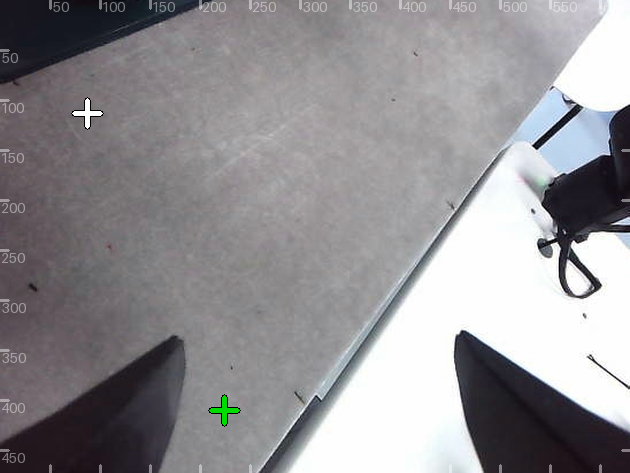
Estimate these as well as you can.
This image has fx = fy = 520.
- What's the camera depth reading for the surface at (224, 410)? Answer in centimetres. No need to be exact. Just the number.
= 29
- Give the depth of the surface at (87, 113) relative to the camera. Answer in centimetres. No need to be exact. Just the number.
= 32
